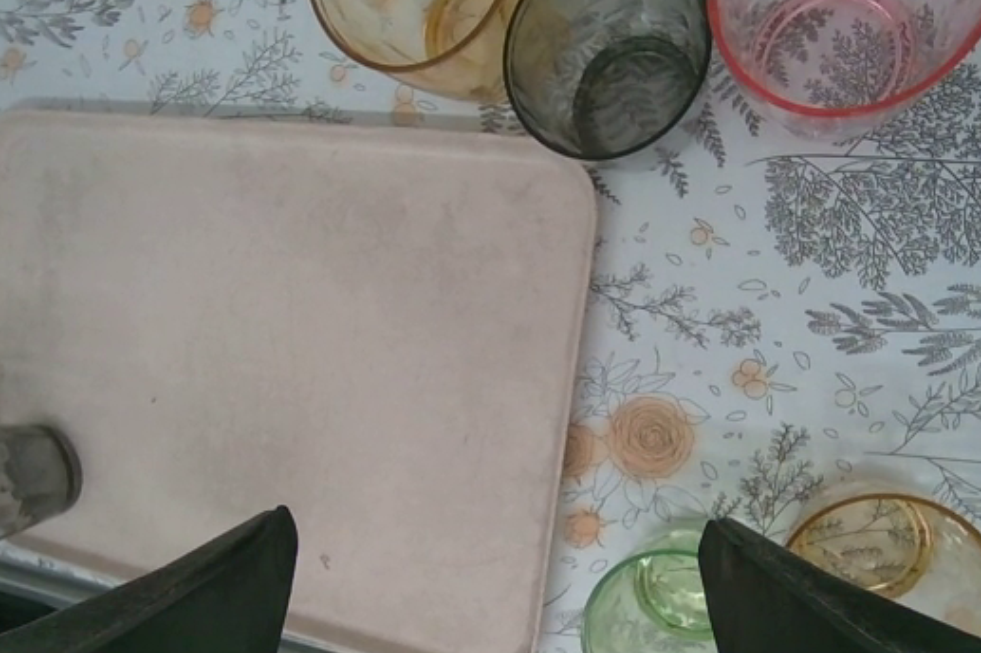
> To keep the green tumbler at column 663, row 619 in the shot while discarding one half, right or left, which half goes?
Left.
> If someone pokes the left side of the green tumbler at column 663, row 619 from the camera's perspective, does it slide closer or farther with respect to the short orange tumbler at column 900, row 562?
Closer.
